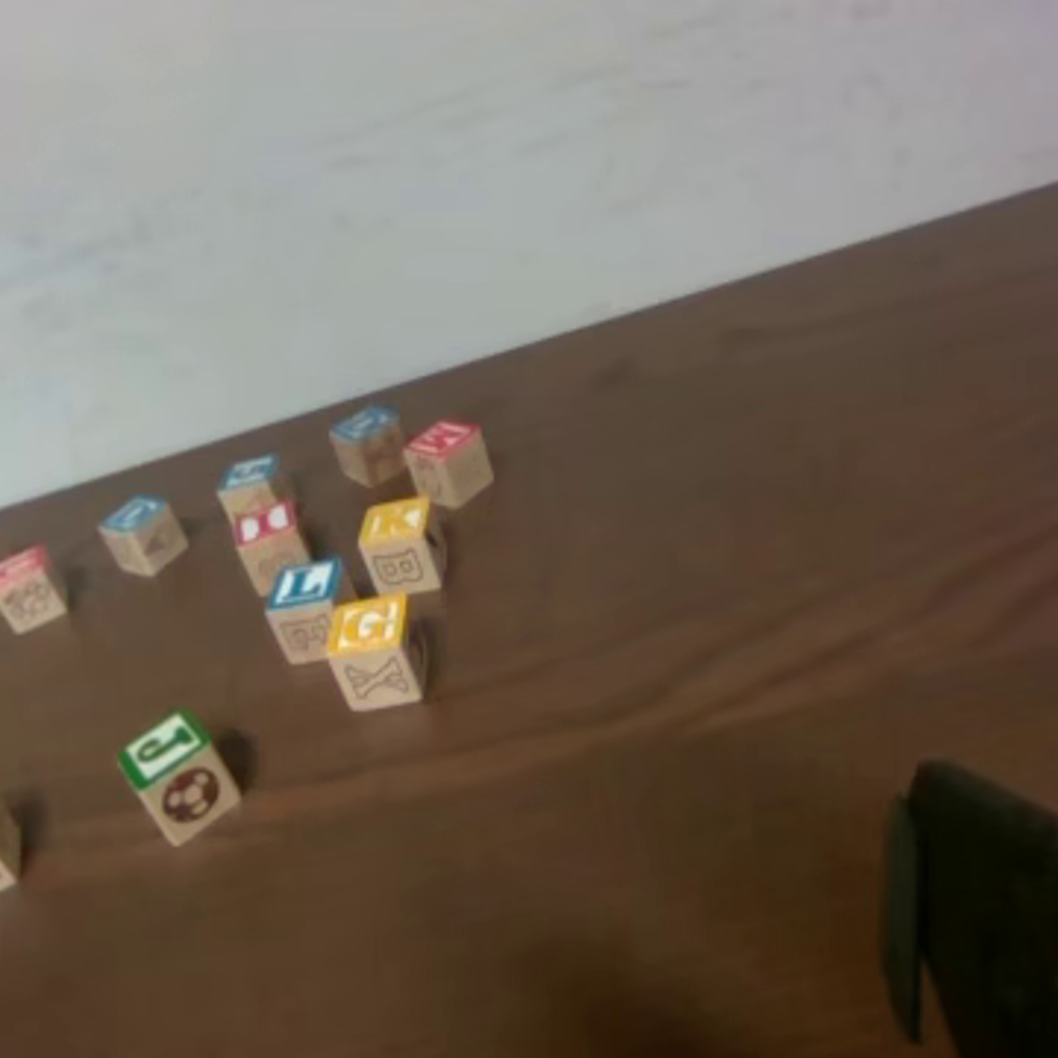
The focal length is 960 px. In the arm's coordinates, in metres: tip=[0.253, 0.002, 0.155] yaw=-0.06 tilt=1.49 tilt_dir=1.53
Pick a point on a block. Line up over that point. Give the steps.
Block: pixel (174, 768)
Where the gripper would land: below the image
Gap right in the image ≈ -0.119 m
Gap up in the image ≈ 0.177 m
Image right, in the arm's axes = (cos(yaw), sin(yaw)) = (cos(-0.06), sin(-0.06)) = (0.998, -0.060)
Image up, in the arm's axes = (-sin(yaw), cos(yaw)) = (0.060, 0.998)
Move = gap right · image right + gap up · image up = -0.119 · (0.998, -0.060) + 0.177 · (0.060, 0.998) = (-0.108, 0.184) m
Goal = tip + move = (0.253, 0.002) + (-0.108, 0.184) = (0.145, 0.186) m
Distance to move = √((-0.108)² + 0.184²) = 0.213 m
Lined up before the move (within 0.02 m)? 0.213 ≥ 0.02, so no
